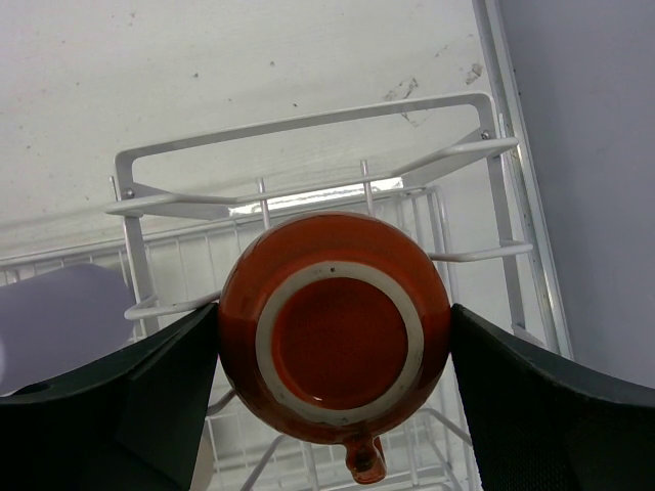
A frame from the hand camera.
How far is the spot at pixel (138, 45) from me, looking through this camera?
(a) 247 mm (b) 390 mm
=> (b) 390 mm
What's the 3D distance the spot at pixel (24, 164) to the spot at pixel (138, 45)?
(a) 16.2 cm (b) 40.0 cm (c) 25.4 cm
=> (a) 16.2 cm
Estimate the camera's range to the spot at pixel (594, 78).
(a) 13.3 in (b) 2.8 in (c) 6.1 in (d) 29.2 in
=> (a) 13.3 in
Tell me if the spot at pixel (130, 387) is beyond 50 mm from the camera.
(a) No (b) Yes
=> (b) Yes
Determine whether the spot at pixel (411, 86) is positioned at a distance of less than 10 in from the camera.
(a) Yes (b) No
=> (b) No
